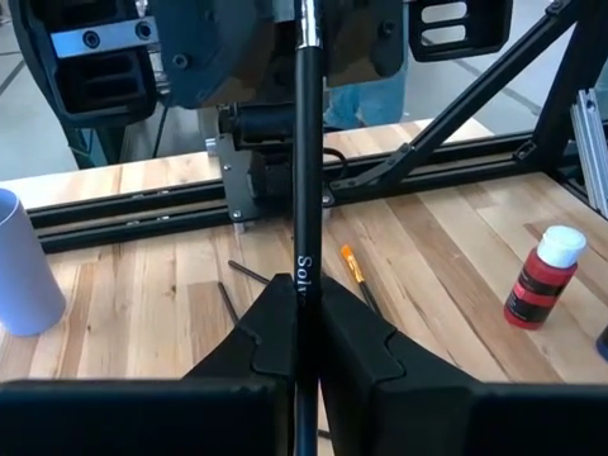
What is the distance between the camera and point [186, 289]? Use a full sentence. Answer: Point [186, 289] lies at roughly 41.9 cm from the camera.
point [483, 234] further than 31 cm from cam Answer: yes
Which one's nearer, point [374, 370] or point [19, 172]? Use a full sentence. Answer: In this photo, of point [374, 370] and point [19, 172], the one closer to the camera is point [374, 370].
Distance of point [283, 194] from the lens? Use a full sentence. Answer: The distance between the lens and point [283, 194] is 49.5 cm.
